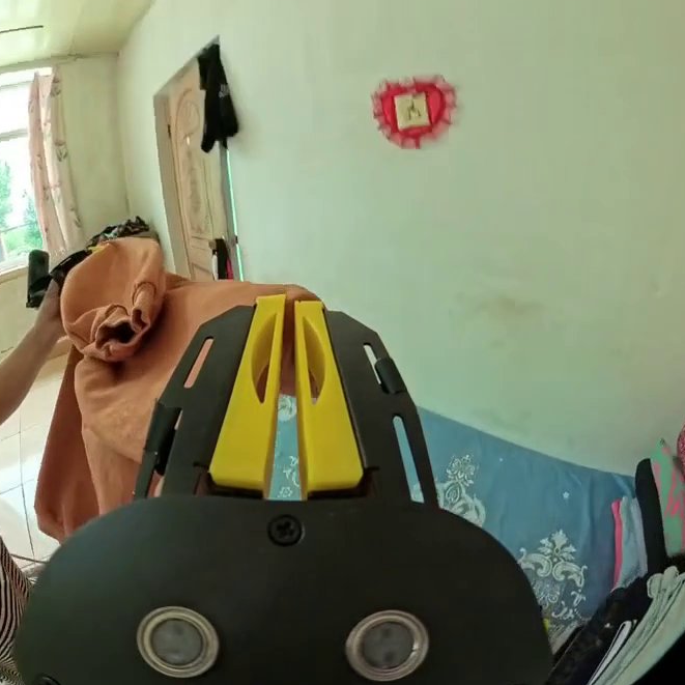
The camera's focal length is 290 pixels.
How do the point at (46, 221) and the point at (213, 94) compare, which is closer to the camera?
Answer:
point at (213, 94)
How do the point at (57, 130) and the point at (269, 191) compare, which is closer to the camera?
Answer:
point at (269, 191)
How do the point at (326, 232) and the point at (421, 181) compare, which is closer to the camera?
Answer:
point at (421, 181)
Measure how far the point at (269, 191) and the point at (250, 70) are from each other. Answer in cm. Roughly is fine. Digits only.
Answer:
63
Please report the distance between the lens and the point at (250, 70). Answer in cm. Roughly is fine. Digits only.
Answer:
94
